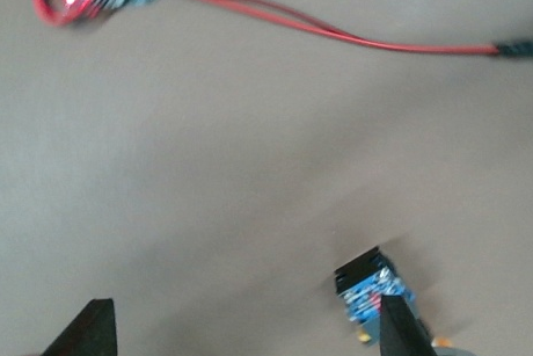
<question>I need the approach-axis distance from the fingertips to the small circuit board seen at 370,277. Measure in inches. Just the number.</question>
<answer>3.3</answer>
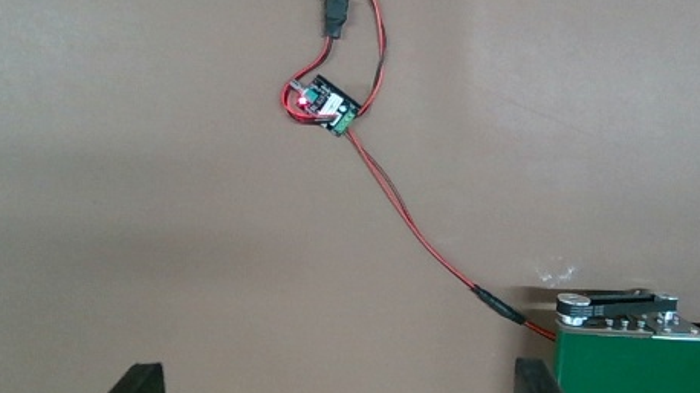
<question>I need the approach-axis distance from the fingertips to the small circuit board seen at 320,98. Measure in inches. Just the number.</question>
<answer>14.6</answer>
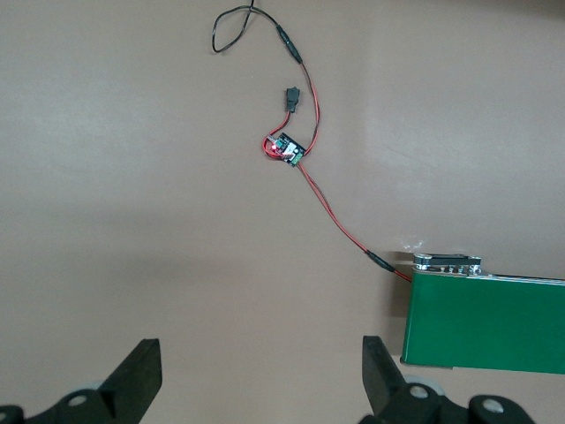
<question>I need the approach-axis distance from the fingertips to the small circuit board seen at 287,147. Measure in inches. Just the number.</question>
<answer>15.9</answer>
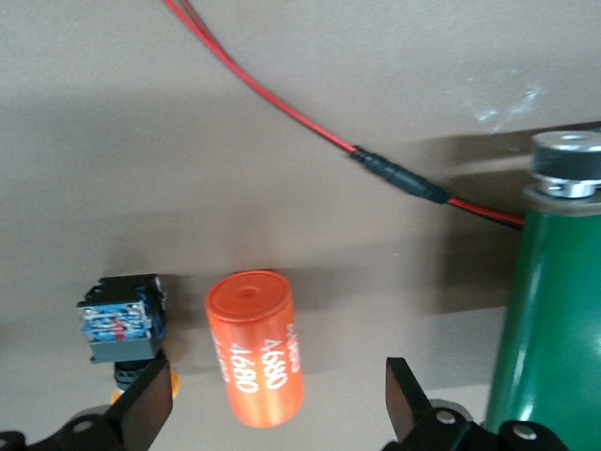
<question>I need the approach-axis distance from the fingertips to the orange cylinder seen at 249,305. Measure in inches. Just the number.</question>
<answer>1.0</answer>
